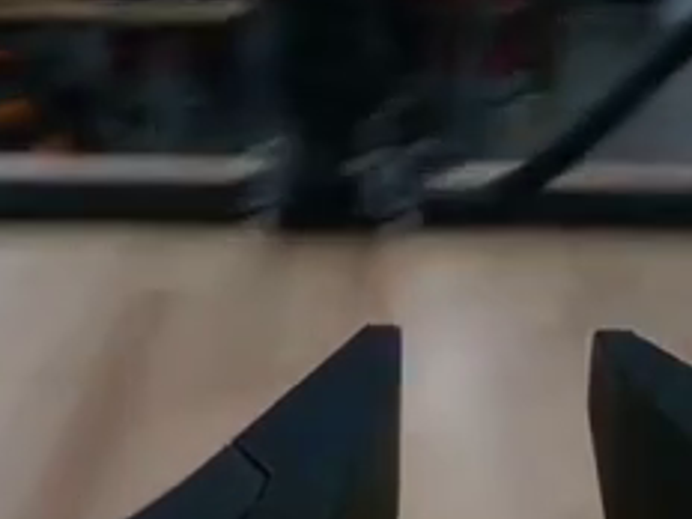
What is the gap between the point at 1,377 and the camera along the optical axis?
1.756ft

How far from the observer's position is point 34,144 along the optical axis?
2.76 meters

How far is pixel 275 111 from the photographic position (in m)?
0.74

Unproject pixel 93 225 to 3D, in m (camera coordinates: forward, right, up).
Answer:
(0.772, -0.195, 0.028)

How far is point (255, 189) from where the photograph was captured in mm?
796

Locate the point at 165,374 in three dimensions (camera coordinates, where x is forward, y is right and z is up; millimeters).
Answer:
(538, -96, -62)

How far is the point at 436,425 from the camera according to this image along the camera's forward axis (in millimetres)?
489

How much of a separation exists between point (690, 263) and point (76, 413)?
441 millimetres

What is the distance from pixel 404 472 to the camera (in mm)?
450

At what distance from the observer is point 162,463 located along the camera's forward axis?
46.0 cm

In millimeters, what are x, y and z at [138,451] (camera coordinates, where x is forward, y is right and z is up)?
(468, -96, -90)

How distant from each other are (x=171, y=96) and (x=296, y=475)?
3035 mm

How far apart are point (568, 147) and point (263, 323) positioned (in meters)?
0.29

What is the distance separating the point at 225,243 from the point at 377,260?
0.384 feet

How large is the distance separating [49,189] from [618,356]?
2.495ft

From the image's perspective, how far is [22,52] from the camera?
2996mm

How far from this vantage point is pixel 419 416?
499 millimetres

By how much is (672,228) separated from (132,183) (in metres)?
0.44
